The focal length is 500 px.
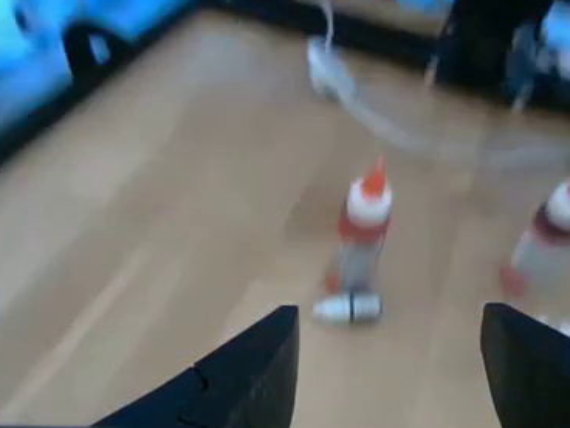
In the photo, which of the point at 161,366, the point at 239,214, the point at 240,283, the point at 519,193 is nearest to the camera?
the point at 161,366

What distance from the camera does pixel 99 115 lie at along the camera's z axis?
514mm

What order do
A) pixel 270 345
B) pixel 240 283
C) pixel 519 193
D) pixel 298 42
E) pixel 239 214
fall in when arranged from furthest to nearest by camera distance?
pixel 298 42 → pixel 519 193 → pixel 239 214 → pixel 240 283 → pixel 270 345

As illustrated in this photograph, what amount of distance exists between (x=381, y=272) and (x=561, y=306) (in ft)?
0.490

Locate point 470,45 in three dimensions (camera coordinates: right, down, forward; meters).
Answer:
(0.217, -0.196, 0.576)

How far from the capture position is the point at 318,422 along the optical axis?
312 millimetres

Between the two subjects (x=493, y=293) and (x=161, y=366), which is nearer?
(x=161, y=366)

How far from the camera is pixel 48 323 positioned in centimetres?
35.0

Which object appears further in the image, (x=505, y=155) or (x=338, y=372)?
(x=505, y=155)

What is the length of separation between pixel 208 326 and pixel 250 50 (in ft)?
1.263

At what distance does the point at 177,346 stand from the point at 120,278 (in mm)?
74

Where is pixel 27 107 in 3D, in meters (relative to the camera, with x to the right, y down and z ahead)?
(-0.243, -0.100, 0.502)

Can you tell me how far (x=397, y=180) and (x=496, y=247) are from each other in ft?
0.366

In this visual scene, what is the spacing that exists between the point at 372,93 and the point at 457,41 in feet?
0.409

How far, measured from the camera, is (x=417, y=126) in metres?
0.541

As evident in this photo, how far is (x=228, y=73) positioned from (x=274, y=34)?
4.32 inches

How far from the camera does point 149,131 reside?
503 millimetres

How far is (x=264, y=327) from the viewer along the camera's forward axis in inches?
3.59

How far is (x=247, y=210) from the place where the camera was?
43.8cm

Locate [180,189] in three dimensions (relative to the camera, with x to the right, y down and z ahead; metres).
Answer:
(-0.090, -0.020, 0.449)

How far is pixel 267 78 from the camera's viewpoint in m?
0.583

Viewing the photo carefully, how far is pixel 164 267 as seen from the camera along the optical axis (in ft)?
1.278

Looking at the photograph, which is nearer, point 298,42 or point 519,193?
point 519,193
